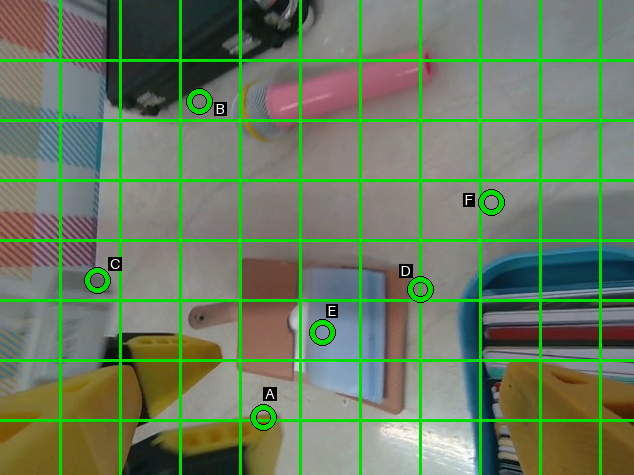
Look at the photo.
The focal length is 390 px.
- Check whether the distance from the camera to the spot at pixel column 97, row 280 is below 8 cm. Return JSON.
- {"result": false}
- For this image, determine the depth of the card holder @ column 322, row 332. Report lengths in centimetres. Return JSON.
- {"result_cm": 32.3}
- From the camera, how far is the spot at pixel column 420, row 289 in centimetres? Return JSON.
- {"result_cm": 27.6}
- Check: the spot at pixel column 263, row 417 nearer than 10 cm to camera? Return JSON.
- {"result": false}
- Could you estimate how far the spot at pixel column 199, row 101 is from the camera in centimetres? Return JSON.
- {"result_cm": 46.3}
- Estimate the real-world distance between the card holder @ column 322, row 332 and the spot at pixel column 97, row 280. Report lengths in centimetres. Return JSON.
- {"result_cm": 18.4}
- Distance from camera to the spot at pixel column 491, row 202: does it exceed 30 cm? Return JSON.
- {"result": false}
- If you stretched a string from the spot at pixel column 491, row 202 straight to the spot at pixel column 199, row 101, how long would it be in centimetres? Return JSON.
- {"result_cm": 35.9}
